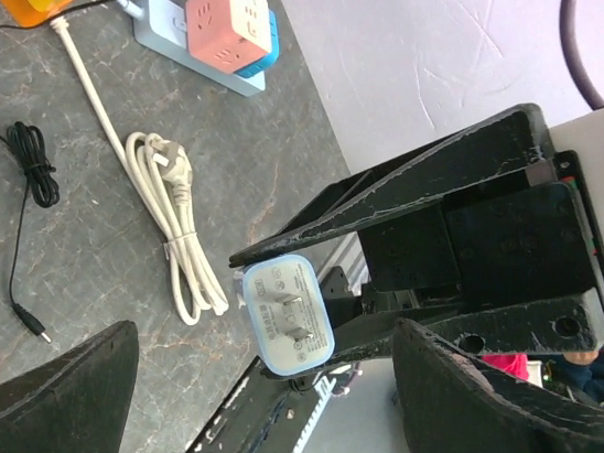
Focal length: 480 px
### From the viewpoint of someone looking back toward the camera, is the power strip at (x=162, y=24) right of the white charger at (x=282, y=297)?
yes

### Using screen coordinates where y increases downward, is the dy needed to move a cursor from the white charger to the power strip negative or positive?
negative

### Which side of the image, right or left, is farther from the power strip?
right

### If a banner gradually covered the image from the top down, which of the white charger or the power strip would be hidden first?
the power strip

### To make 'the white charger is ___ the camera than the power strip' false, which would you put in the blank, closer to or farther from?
farther from

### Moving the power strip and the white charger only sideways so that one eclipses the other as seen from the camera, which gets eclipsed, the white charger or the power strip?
the power strip

